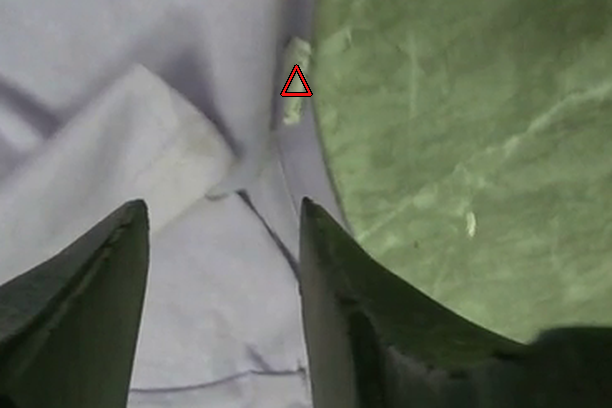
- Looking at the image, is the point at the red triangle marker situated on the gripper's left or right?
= right
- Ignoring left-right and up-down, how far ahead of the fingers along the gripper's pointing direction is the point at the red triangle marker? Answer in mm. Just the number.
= 77
